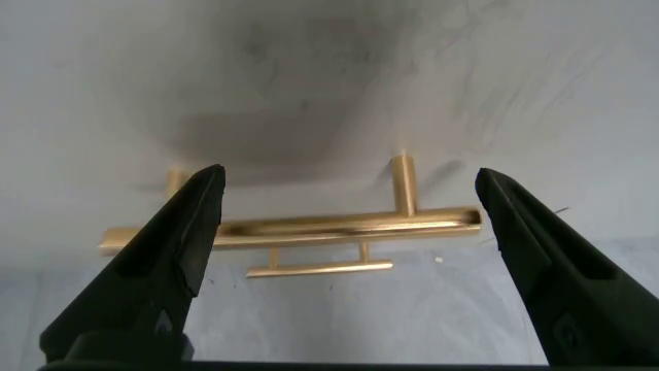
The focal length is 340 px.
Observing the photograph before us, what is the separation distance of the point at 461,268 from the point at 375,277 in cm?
14.3

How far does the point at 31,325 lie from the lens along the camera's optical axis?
525 mm

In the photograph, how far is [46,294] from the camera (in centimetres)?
54.2

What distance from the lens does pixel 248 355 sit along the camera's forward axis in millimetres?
511

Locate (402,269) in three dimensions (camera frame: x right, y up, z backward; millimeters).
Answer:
(119, -136, -554)

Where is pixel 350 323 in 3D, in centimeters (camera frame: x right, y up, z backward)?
(3.4, -21.3, -52.8)

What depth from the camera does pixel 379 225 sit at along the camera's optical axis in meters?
0.153

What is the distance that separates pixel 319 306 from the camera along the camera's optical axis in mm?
536

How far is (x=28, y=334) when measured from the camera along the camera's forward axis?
521mm

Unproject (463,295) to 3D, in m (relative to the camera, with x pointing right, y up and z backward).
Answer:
(0.216, -0.174, -0.541)

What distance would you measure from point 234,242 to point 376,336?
17.23 inches

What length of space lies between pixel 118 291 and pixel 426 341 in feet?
1.747

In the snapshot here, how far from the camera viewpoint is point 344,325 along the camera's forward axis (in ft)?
1.730

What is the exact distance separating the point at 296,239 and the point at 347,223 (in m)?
0.025

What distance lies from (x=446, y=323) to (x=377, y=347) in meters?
0.115

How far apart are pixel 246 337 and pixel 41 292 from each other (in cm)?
34.2

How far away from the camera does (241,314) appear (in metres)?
0.530

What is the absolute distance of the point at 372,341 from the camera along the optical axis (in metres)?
0.521
